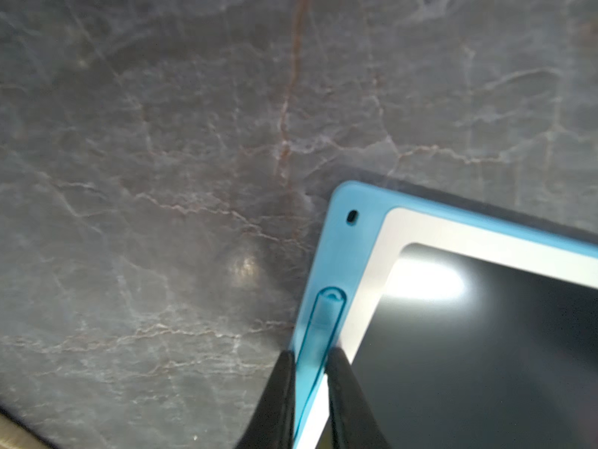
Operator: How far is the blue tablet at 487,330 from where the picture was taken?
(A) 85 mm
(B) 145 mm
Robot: A
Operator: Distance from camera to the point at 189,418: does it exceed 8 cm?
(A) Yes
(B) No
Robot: A
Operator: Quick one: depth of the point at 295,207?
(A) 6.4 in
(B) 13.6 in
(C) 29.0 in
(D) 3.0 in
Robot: D
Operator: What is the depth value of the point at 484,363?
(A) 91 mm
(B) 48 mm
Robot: A
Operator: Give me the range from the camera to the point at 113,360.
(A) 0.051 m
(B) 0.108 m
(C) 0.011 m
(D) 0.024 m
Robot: B
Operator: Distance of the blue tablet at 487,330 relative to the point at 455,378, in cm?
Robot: 2.4 cm
